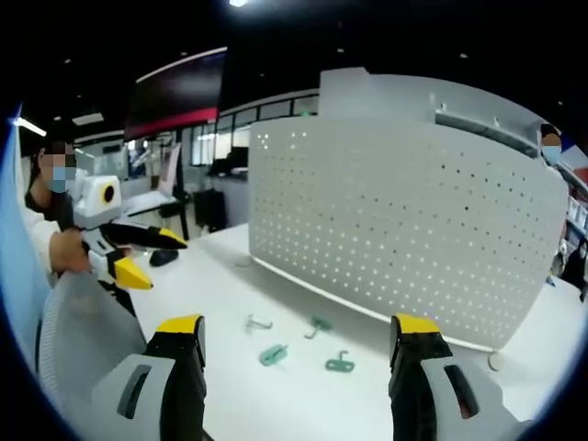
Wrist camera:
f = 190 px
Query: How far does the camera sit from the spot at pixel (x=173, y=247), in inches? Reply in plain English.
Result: Measured from the camera, the spot at pixel (x=173, y=247) is 9.4 inches away.
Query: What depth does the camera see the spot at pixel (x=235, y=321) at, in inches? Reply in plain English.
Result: From the viewpoint of this photo, the spot at pixel (x=235, y=321) is 12.8 inches away.
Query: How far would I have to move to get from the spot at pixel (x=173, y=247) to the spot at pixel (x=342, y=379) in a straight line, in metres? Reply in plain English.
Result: The vector from the spot at pixel (x=173, y=247) to the spot at pixel (x=342, y=379) has a length of 0.317 metres.
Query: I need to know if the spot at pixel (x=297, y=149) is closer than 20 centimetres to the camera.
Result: no
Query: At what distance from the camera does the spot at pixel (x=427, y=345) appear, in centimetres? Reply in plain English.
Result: The camera sees the spot at pixel (x=427, y=345) at a depth of 6.5 centimetres.
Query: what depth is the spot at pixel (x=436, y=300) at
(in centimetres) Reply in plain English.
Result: The camera sees the spot at pixel (x=436, y=300) at a depth of 26.7 centimetres.
